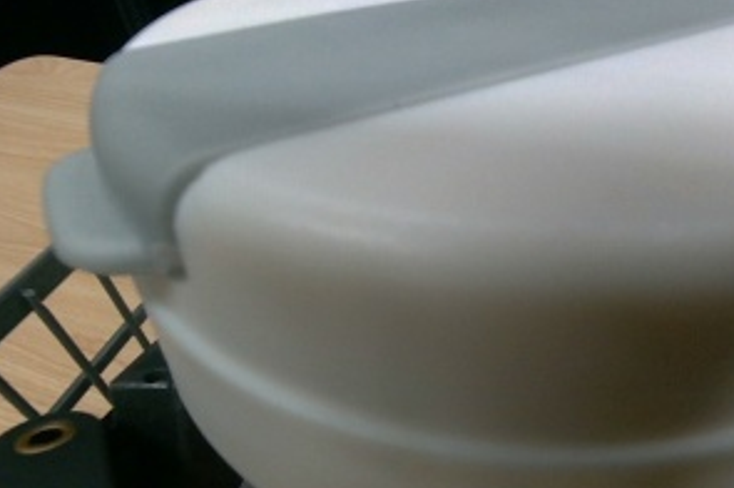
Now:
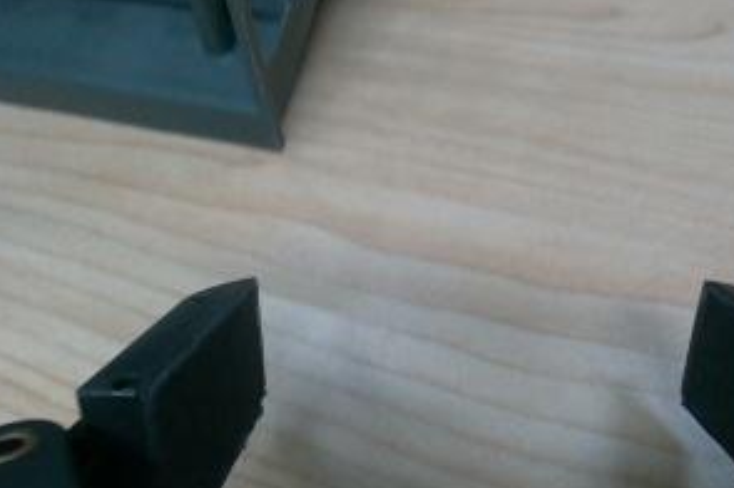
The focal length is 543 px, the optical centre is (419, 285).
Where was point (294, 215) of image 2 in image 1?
out of view
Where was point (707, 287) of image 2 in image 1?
out of view
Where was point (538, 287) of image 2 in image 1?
out of view
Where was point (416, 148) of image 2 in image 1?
out of view
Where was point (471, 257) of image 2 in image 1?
out of view
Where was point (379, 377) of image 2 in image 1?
out of view
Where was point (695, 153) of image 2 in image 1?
out of view
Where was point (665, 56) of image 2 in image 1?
out of view
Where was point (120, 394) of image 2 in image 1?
on the gripper
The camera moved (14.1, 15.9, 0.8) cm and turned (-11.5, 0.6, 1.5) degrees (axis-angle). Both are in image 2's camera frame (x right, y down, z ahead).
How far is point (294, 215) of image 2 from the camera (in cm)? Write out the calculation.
Match in image 1: out of view, so can't triangulate
Estimated depth ≈ 13.5 cm
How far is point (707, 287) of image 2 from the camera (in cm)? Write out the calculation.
Match in image 1: out of view, so can't triangulate
Estimated depth ≈ 8.7 cm
